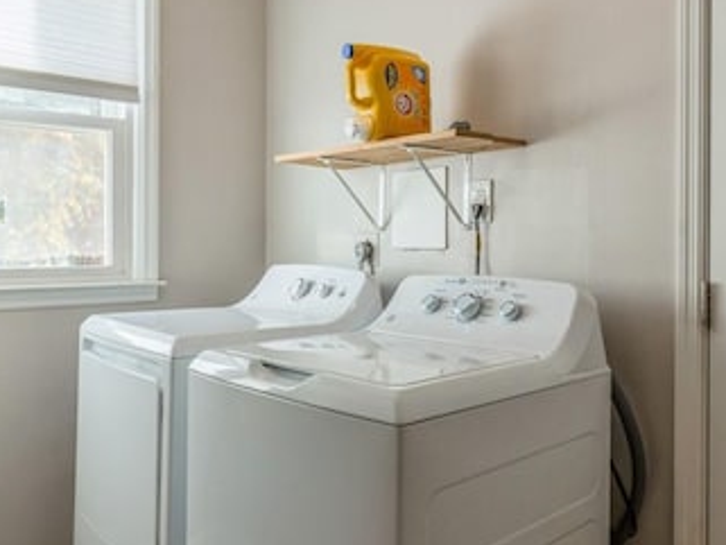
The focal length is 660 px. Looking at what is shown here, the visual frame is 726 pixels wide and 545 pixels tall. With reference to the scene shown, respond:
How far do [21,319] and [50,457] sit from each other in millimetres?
480

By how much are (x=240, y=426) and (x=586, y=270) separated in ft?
3.04

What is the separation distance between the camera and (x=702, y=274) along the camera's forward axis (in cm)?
141

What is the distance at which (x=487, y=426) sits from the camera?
3.82 feet

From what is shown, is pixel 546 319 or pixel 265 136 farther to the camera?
pixel 265 136

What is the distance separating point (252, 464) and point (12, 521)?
1443 millimetres

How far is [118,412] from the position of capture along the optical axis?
1.83 metres

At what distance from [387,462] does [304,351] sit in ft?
1.37

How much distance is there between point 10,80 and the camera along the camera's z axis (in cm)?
225

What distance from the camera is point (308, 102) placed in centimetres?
259

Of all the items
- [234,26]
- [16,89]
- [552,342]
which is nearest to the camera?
[552,342]

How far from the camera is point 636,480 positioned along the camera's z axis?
153 cm

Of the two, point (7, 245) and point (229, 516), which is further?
point (7, 245)

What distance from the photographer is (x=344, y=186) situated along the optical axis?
2.36m

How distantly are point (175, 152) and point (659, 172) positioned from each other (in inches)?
71.0

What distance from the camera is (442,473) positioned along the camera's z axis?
1.09 metres

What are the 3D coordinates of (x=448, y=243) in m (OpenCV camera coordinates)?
(0.27, -0.09, 2.01)

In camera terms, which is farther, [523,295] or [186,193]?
[186,193]

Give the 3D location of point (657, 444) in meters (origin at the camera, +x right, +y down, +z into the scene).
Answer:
(0.71, 0.41, 1.53)

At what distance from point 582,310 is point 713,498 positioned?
52cm

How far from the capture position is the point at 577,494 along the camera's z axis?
4.46ft

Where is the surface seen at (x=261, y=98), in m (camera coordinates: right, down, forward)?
(-0.41, -0.73, 2.83)

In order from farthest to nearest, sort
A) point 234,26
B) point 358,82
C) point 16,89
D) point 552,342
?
point 234,26
point 16,89
point 358,82
point 552,342
